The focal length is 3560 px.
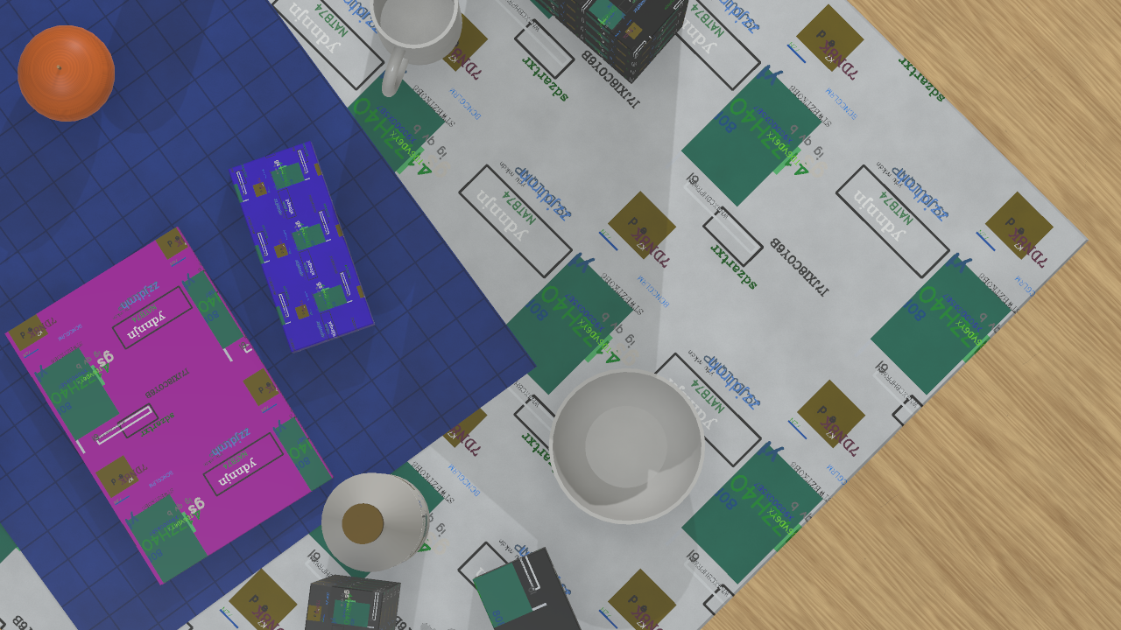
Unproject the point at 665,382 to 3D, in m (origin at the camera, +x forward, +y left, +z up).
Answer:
(2.881, -0.085, -0.055)

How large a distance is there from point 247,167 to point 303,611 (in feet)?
1.199

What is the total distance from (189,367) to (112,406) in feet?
0.231

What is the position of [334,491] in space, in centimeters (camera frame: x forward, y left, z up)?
(272.8, 17.3, -13.5)

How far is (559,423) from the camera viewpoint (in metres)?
2.885

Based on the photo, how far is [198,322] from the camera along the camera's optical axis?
9.551 ft

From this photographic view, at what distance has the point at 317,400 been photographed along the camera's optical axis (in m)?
2.920

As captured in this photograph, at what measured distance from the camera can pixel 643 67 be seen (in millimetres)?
2905

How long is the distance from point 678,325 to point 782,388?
0.100m

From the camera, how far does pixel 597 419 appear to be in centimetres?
291.6

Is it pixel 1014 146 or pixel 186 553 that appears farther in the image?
pixel 1014 146

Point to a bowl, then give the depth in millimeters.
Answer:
(626, 446), 2915 millimeters

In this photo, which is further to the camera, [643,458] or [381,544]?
[643,458]

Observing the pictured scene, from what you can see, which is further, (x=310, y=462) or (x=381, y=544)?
(x=310, y=462)

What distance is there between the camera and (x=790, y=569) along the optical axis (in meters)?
3.714

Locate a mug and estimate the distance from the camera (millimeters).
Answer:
(414, 34), 2932 millimeters

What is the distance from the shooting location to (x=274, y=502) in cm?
290.4

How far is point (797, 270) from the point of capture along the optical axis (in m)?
2.926

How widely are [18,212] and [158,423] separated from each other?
0.210m
